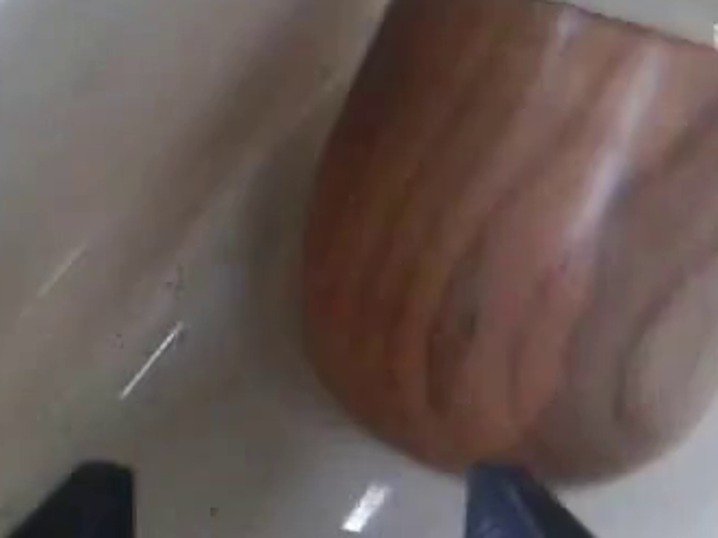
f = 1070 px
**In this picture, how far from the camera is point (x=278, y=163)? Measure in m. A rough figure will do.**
Roughly 0.21 m from the viewpoint.

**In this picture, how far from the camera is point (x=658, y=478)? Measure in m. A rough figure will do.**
Roughly 0.22 m from the viewpoint.

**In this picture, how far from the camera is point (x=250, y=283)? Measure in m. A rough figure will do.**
Roughly 0.21 m from the viewpoint.

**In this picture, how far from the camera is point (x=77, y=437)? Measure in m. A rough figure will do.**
Roughly 0.20 m from the viewpoint.

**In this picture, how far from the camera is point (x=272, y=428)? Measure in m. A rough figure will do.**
Roughly 0.21 m from the viewpoint.

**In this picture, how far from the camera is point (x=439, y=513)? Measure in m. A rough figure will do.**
Roughly 0.21 m from the viewpoint.

